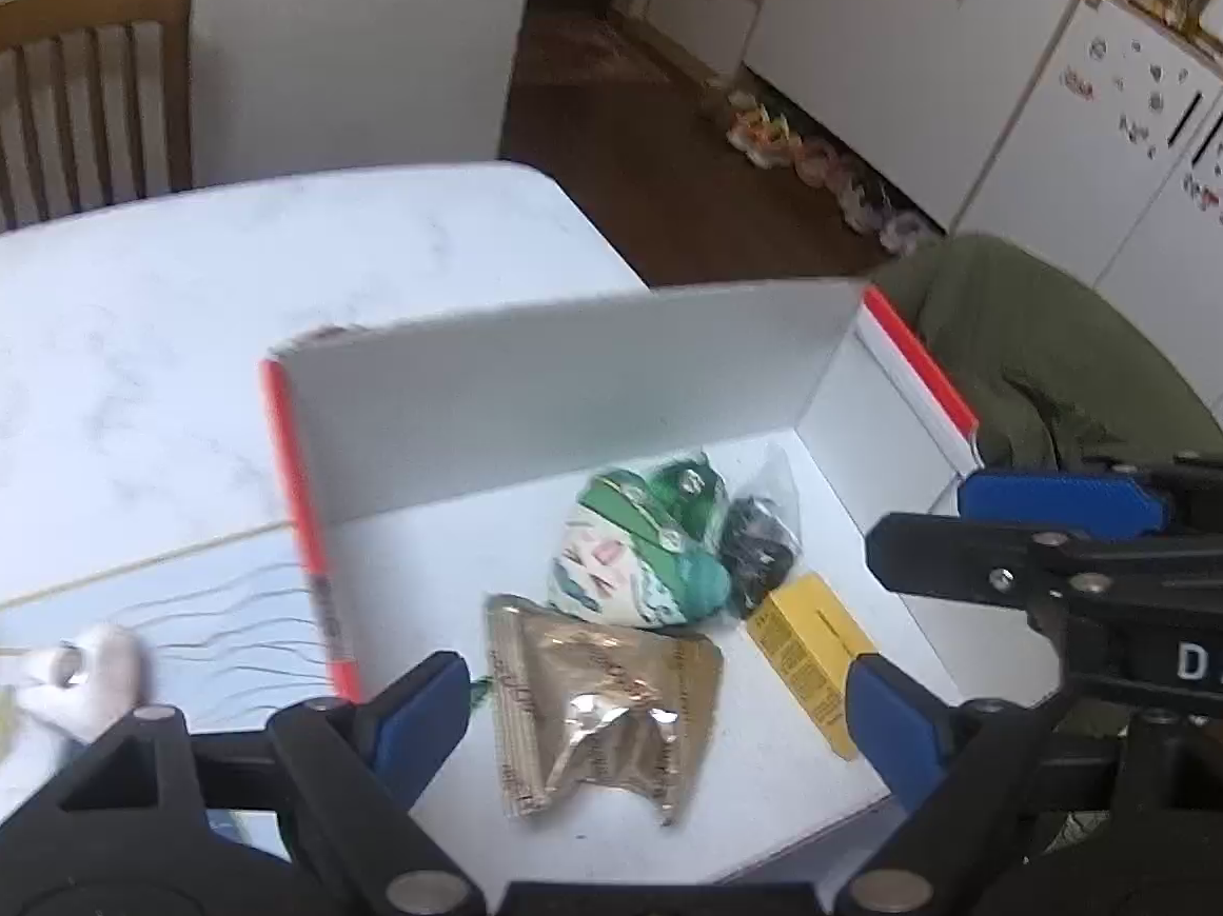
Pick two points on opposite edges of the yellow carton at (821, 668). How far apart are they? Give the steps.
Real span ≈ 4.1 cm
Endpoints: (791, 690), (866, 636)
Span in the image = sqrt((866 - 791)^2 + (690 - 636)^2) = 92 px
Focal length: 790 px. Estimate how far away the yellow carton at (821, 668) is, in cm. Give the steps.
Depth = focal length * real span / span in the image = 790 * 4.1 / 92 = 35.2 cm
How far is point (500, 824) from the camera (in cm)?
27.5
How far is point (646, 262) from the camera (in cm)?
179.2
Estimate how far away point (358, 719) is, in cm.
10.1
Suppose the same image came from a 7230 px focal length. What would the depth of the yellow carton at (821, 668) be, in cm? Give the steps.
Depth = focal length * real span / span in the image = 7230 * 4.1 / 92 = 322.2 cm
